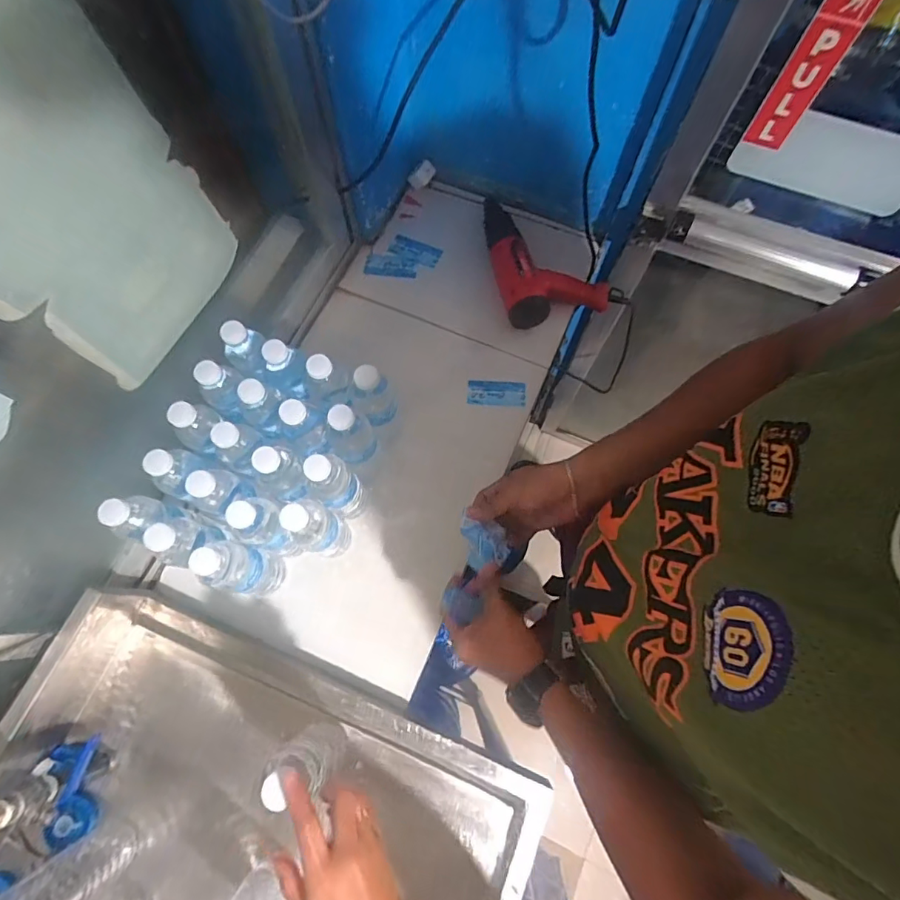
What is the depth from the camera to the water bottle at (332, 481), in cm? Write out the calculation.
Edges: (302, 464), (363, 501)
Real size across the view ≈ 9.8 cm
Size in the image = √((363 - 302)² + (501 - 464)²) = 71 px
Focal length ≈ 480 px
Depth = focal length × real size / size in the image = 480 × 9.8 / 71 = 66.3 cm
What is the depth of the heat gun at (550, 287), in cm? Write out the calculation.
Edges: (484, 199), (629, 304)
Real size across the view ≈ 33.0 cm
Size in the image = √((629 - 484)² + (304 - 199)²) = 179 px
Depth = focal length × real size / size in the image = 480 × 33.0 / 179 = 88.5 cm
